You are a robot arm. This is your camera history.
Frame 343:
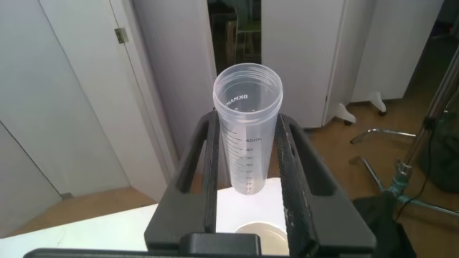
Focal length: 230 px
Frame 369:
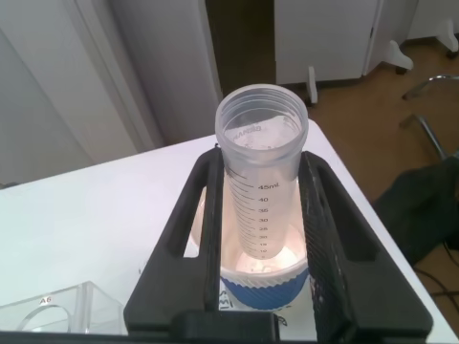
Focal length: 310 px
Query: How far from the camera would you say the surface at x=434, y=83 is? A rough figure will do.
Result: ~1.4 m
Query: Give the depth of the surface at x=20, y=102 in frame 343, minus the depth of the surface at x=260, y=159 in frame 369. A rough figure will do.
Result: 0.9 m
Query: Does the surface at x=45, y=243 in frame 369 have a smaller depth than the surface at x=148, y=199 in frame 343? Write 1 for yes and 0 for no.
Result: 1
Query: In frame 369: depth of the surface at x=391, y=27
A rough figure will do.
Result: ~1.4 m
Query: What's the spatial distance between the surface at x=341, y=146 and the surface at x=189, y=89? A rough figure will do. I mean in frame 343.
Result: ~1.0 m
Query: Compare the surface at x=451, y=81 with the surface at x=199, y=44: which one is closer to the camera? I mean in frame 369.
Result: The surface at x=199, y=44
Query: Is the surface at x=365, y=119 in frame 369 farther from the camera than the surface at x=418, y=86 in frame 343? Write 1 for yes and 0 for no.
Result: 0
